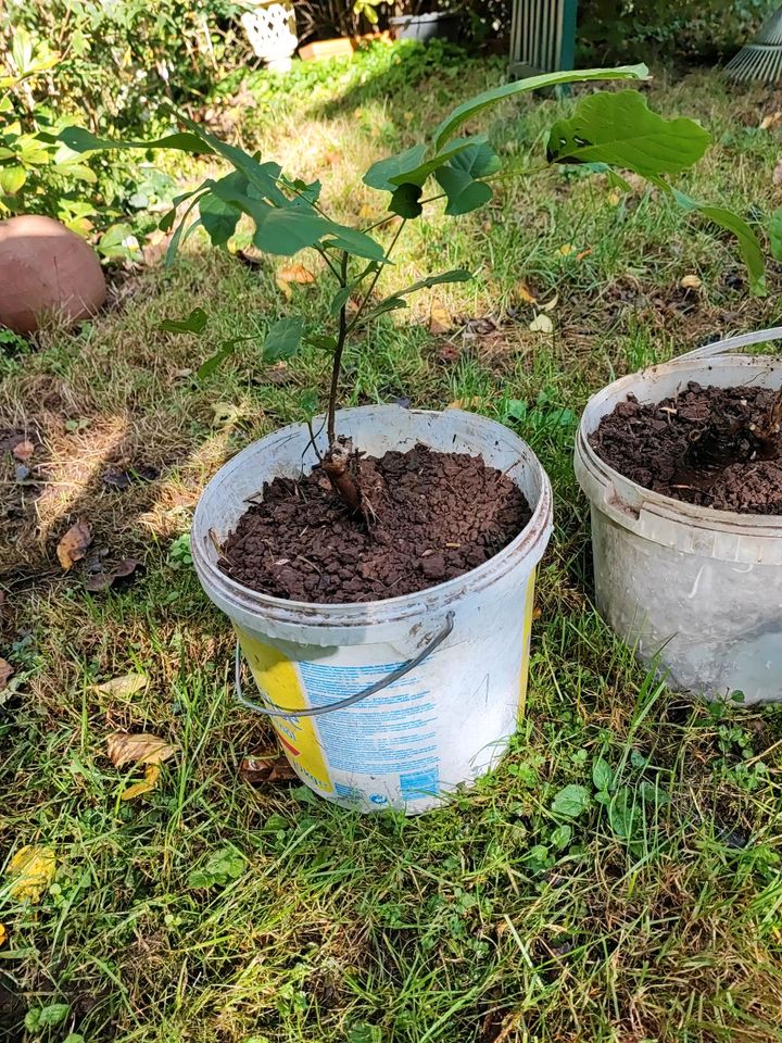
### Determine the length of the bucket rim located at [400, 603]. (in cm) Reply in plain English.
26.6 cm or so.

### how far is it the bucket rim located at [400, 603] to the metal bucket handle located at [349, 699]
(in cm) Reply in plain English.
Straight line: 8.7 cm.

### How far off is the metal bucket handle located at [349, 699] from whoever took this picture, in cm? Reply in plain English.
I'd estimate 68.6 cm.

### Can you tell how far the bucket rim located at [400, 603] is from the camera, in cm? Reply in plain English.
66.2 cm.

